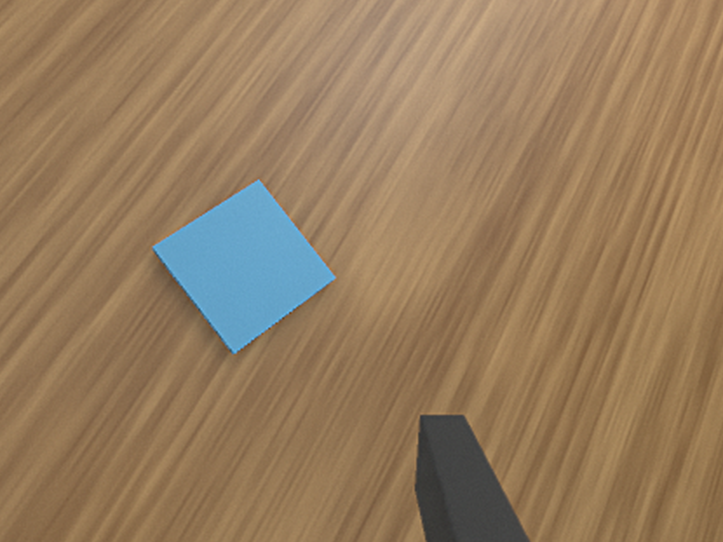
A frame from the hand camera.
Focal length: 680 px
Input: From the camera, how far is point (35, 143)?
A: 0.634 m
B: 0.407 m
C: 0.262 m
D: 0.988 m
Output: C
Input: Which one is closer to the lens, point (112, 443) or point (567, 427), in this image?
A: point (112, 443)
B: point (567, 427)
Output: A
Input: how far between the tile located at (244, 265) and point (112, 443)
A: 0.161 m
B: 0.319 m
C: 0.081 m
D: 0.632 m
Output: C
Input: Depth estimate for the tile located at (244, 265), please.
A: 0.268 m
B: 0.149 m
Output: A
Input: By what amount is point (575, 175) deeper than point (328, 408)?
A: 0.021 m
B: 0.037 m
C: 0.011 m
D: 0.067 m
Output: D
Input: How far does the camera sit from point (659, 222)?
A: 1.634 m
B: 0.745 m
C: 0.340 m
D: 0.155 m
Output: C
Input: In three-dimensional space, how far apart are point (575, 175) and point (659, 222)?
A: 0.050 m
B: 0.028 m
Output: A
